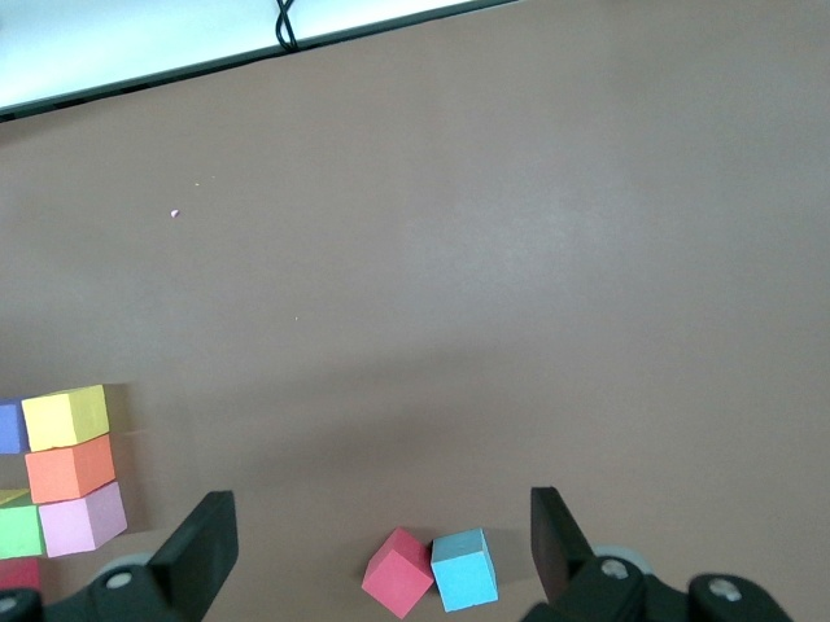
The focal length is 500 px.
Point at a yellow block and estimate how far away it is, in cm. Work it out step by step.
Pixel: (70, 417)
Endpoints: (61, 393), (72, 445)
Size in pixels = √((72 - 61)² + (445 - 393)²) = 53 px
Physical size ≈ 6.3 cm
Distance = focal length · physical size / size in pixels = 500 · 6.3 / 53 = 59.4 cm
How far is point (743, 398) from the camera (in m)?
0.59
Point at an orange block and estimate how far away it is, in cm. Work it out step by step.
Pixel: (65, 473)
Endpoints: (65, 447), (78, 497)
Size in pixels = √((78 - 65)² + (497 - 447)²) = 52 px
Physical size ≈ 6.2 cm
Distance = focal length · physical size / size in pixels = 500 · 6.2 / 52 = 59.6 cm
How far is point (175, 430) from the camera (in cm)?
63.6
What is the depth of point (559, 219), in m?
0.59
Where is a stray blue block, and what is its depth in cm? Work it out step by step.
Pixel: (462, 564)
Endpoints: (434, 577), (492, 563)
Size in pixels = √((492 - 434)² + (577 - 563)²) = 60 px
Physical size ≈ 6.7 cm
Distance = focal length · physical size / size in pixels = 500 · 6.7 / 60 = 55.8 cm
